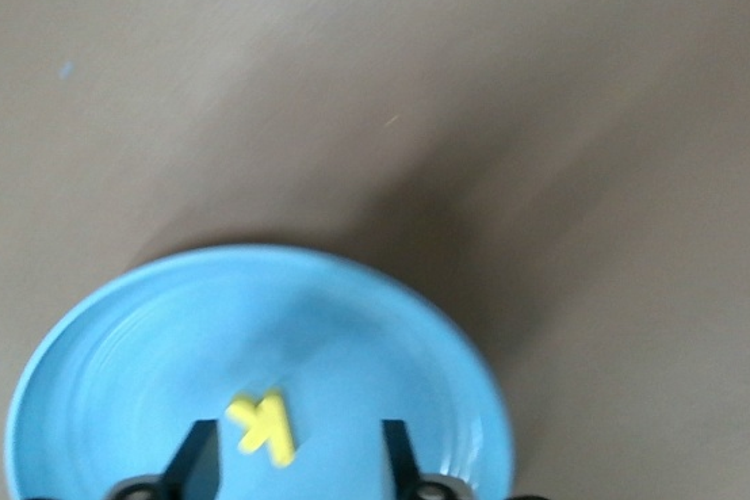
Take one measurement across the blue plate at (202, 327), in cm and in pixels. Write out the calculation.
True size ≈ 18.4 cm
Edge pixels: (11, 406), (501, 406)
Apparent size = 501 − 11 = 490 px
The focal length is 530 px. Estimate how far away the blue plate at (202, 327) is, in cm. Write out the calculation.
Distance = focal length × true size ÷ apparent size = 530 × 18.4 ÷ 490 = 19.9 cm
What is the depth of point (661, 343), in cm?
21.7
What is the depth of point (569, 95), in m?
0.189
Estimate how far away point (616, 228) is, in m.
0.203
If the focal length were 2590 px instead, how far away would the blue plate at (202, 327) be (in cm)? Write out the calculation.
Distance = focal length × true size ÷ apparent size = 2590 × 18.4 ÷ 490 = 97.3 cm
